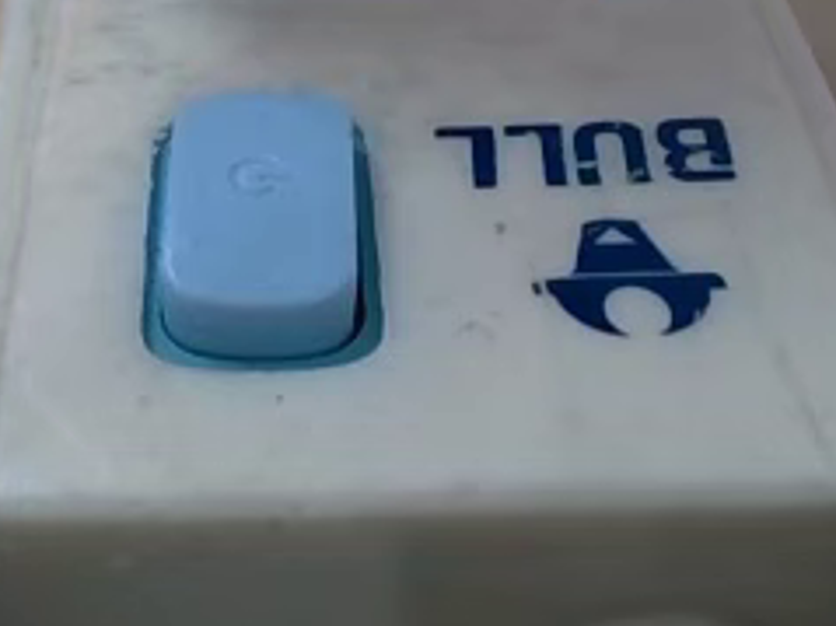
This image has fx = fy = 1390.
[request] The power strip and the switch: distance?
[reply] approx. 1.1 cm
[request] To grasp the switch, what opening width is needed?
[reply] approx. 1.0 cm
